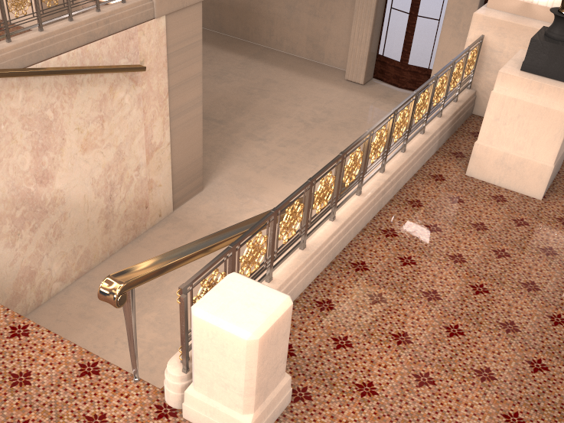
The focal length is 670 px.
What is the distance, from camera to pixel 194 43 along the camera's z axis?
9.95 metres

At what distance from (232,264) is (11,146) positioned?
4756mm

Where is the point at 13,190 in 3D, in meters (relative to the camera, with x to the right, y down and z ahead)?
(-3.03, -0.22, 7.76)

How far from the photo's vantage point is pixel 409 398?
3.87m

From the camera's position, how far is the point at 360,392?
3.89m

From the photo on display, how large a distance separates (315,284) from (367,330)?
0.56 m

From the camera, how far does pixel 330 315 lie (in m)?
4.46

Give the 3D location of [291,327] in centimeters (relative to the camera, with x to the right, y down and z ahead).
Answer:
(6, 75, 433)

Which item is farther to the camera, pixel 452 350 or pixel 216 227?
pixel 216 227

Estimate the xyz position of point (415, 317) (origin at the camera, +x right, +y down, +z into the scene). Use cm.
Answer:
(91, 71, 451)

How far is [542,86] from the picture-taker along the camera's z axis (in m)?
5.60

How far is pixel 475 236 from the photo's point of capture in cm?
540

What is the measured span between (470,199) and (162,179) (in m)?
5.55

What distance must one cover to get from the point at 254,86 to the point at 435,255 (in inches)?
415

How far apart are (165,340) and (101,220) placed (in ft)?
6.60

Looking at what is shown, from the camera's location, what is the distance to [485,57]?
7077 mm

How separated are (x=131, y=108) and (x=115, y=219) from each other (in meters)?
1.54

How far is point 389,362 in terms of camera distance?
4.12 metres

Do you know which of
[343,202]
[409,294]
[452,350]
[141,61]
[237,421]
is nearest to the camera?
[237,421]

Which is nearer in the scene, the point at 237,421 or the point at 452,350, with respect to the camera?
the point at 237,421

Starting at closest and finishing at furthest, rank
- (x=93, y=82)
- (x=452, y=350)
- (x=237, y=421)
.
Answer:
(x=237, y=421)
(x=452, y=350)
(x=93, y=82)

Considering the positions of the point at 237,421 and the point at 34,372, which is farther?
the point at 34,372

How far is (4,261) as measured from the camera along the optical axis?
26.1 ft
